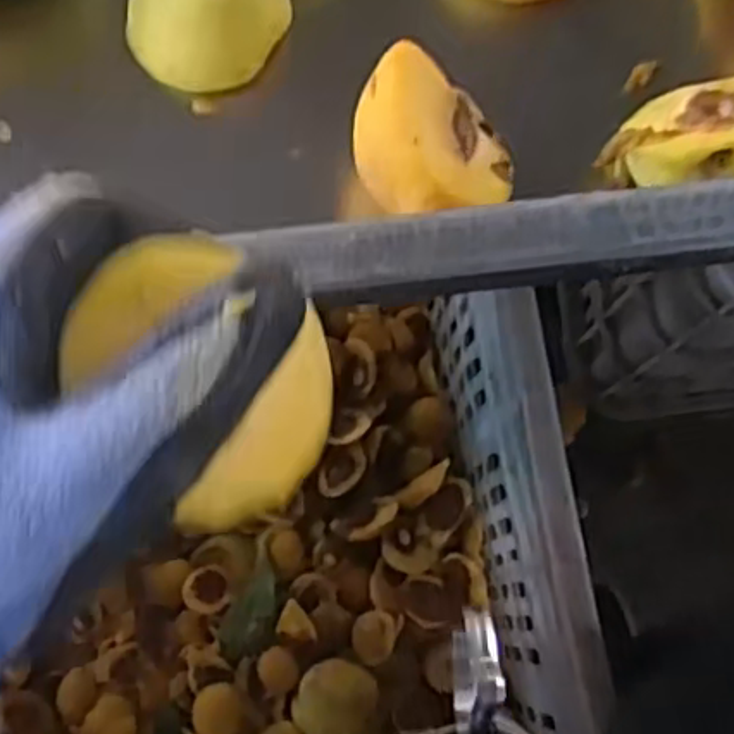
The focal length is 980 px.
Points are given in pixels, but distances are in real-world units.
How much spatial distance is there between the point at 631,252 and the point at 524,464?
194mm

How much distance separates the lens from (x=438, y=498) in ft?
1.988

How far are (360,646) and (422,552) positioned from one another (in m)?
0.069

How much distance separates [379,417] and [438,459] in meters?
0.045

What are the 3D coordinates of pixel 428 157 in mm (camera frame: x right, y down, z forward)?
(18, -61, 307)

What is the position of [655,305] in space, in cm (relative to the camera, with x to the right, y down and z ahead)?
(17.0, -3.3, 60.2)

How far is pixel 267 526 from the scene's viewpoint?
600 millimetres

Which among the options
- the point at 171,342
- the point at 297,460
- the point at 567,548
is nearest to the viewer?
the point at 171,342

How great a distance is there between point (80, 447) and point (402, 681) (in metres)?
0.421

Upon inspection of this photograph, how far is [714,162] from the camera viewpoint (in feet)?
1.080

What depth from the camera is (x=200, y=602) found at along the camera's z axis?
1.916 ft

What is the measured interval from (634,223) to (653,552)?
1.482 feet

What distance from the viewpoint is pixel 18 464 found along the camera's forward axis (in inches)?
7.01

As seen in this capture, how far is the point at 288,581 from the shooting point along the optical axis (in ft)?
1.917

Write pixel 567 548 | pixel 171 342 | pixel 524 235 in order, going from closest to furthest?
pixel 171 342 < pixel 524 235 < pixel 567 548

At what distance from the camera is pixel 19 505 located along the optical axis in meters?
0.176

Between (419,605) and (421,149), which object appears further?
(419,605)

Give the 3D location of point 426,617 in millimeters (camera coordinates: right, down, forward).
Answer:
(36, 150, 572)

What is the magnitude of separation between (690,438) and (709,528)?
0.065 meters

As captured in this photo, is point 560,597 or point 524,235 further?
point 560,597

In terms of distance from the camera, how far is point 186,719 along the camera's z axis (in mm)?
562

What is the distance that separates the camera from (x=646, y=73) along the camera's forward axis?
14.71 inches

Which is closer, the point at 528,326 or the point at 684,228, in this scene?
the point at 684,228
